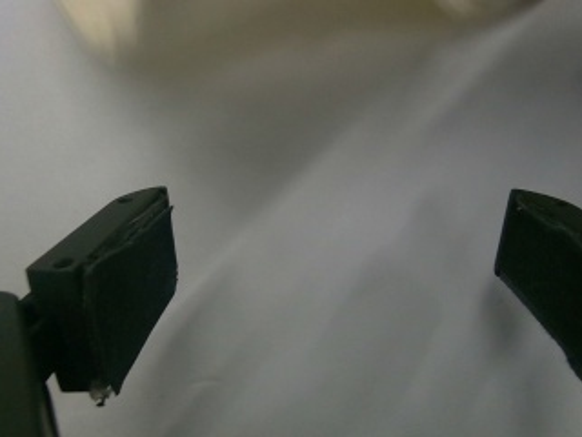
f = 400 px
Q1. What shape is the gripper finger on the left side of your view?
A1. It is a chunky, roughly rectangular block with a slightly rounded top edge.

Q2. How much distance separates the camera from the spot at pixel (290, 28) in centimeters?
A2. 17.6 cm

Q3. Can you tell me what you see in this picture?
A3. I see my two dark gripper fingers held apart over a pale greyish surface with soft shadows, and a blurry cream-coloured object at the top edge.

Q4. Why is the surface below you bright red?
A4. The surface isn't red; it is a pale greyish white.

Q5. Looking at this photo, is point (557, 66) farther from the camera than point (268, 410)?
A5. yes

